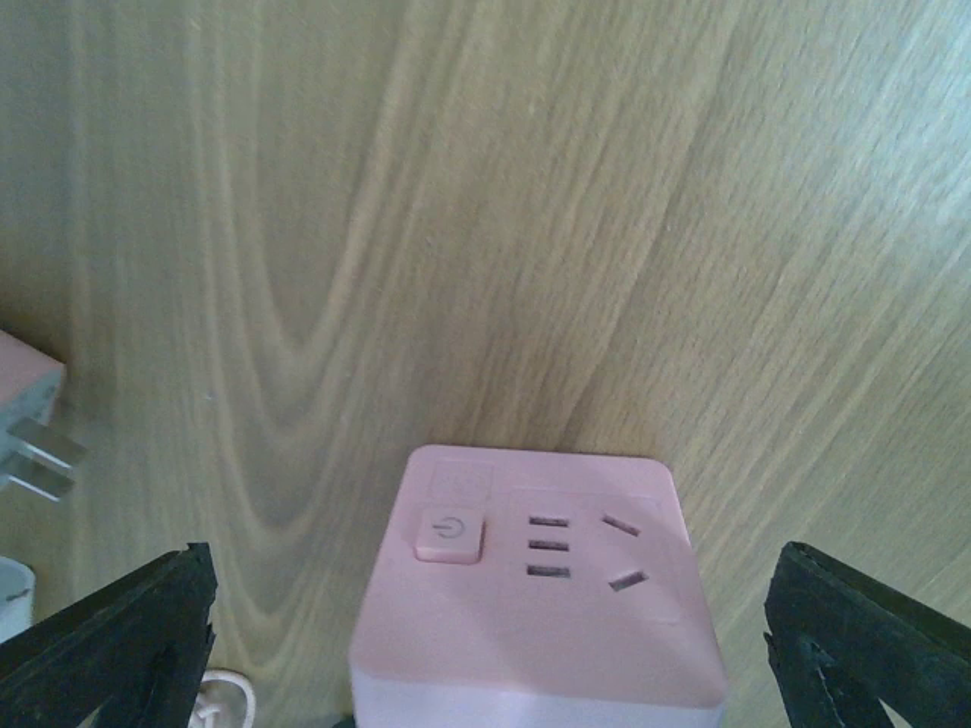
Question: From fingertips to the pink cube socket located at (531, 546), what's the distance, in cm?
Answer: 1.9

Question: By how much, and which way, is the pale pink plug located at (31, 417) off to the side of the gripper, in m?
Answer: left by 0.107

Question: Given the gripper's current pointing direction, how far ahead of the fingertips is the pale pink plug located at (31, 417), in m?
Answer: 0.049

